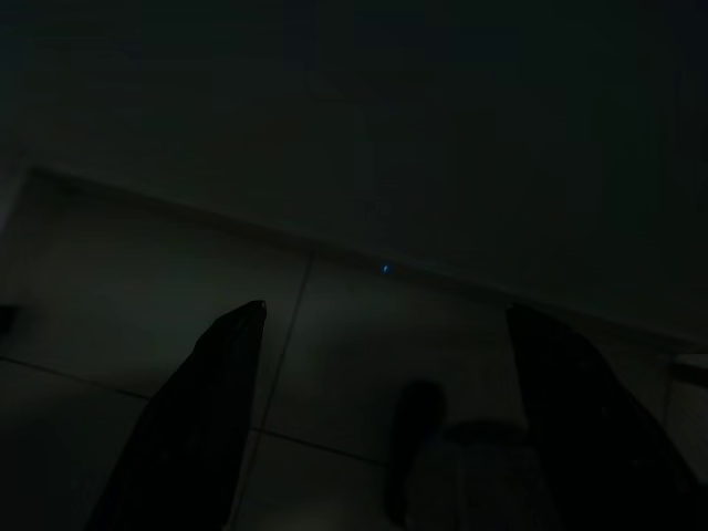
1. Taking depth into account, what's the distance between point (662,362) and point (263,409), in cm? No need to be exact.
52 cm
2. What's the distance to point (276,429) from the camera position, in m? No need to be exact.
0.57 m
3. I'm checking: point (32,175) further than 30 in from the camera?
no
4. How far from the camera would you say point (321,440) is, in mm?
570 mm
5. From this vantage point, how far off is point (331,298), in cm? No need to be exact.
60 cm
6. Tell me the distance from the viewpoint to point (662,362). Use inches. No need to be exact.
23 in
